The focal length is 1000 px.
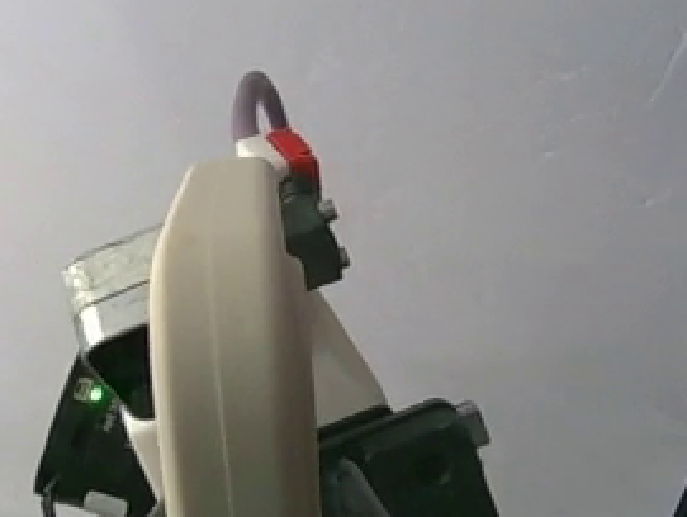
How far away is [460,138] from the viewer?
767 millimetres

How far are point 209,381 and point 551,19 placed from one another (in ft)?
2.30

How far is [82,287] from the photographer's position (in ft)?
0.67

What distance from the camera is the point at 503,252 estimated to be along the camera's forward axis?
78.7 cm

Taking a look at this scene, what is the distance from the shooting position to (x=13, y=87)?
2.556 ft

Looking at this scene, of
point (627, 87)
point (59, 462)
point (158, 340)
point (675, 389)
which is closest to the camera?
point (158, 340)

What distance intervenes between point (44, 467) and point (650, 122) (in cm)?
58.3

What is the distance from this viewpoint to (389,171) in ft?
2.55

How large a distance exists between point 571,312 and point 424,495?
60.7cm

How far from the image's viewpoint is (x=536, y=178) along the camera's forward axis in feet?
2.52

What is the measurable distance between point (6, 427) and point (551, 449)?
1.555ft

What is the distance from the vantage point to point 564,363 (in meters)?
0.81

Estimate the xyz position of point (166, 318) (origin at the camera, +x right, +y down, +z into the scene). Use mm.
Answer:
(-15, 5, 84)

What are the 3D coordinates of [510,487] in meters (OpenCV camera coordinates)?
(0.142, 0.195, 0.839)

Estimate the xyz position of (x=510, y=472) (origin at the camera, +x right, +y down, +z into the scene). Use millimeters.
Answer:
(141, 181, 836)

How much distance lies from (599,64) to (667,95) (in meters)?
0.05

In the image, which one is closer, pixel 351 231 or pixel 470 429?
pixel 470 429

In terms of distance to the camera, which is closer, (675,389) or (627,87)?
(627,87)

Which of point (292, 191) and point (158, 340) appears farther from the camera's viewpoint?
point (292, 191)

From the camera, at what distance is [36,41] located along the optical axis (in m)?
0.77

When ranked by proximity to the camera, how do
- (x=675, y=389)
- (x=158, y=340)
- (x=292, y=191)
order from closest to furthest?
1. (x=158, y=340)
2. (x=292, y=191)
3. (x=675, y=389)

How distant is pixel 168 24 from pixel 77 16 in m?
0.07

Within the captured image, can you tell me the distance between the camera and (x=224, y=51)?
76.1 cm
